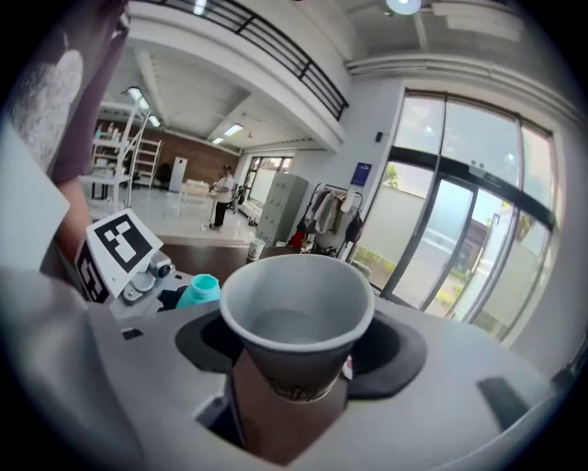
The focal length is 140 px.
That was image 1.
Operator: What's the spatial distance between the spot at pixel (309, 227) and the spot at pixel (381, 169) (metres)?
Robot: 1.74 m.
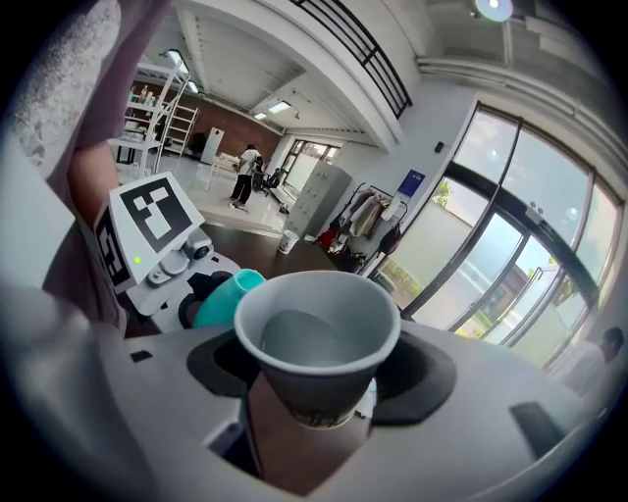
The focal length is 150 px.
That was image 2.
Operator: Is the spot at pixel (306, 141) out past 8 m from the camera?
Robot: No.
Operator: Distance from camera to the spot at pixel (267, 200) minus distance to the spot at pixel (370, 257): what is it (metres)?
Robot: 2.75 m.
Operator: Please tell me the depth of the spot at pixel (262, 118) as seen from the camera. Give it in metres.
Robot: 5.01 m.
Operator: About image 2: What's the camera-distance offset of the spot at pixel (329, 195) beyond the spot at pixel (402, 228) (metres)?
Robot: 0.79 m.
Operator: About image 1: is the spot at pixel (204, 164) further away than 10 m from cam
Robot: No.
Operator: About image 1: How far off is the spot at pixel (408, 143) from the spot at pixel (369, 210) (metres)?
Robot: 1.51 m.
